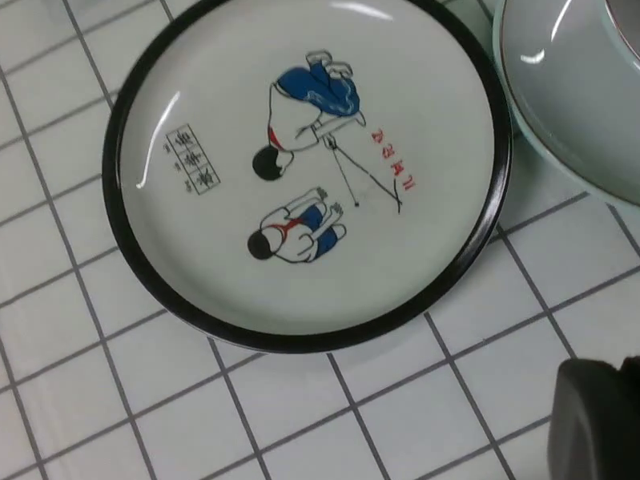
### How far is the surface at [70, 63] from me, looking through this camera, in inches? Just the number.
15.1

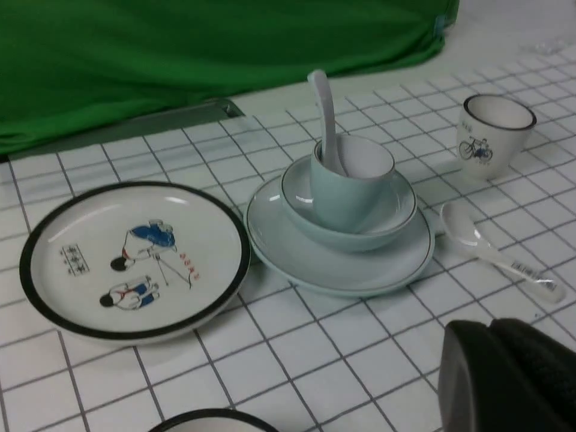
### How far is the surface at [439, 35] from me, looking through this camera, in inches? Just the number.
35.0

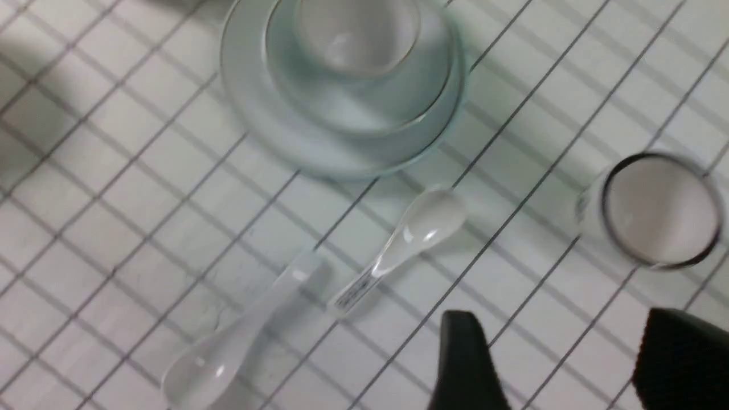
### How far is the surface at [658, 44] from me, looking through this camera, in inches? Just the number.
16.4

